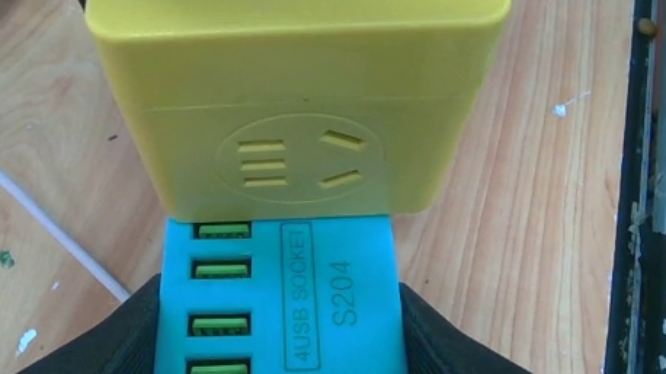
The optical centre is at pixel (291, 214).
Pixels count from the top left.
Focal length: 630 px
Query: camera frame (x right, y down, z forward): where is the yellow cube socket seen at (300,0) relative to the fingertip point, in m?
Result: [0.002, -0.048, -0.063]
